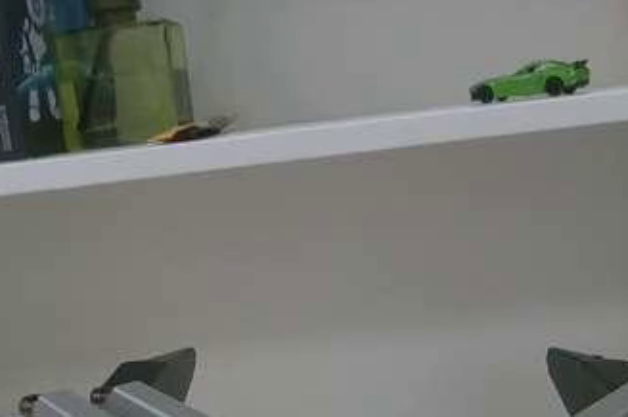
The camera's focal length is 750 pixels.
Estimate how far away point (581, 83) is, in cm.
50.9
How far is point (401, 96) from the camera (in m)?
0.69
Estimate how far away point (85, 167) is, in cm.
44.8
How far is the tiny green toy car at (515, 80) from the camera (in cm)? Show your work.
Physical size: about 7.7 cm
Edge pixels: (475, 84), (589, 74)
Apparent size = sqrt((589 - 475)^2 + (84 - 74)^2) = 114 px
Distance = focal length * physical size / apparent size = 750 * 7.7 / 114 = 50.7 cm
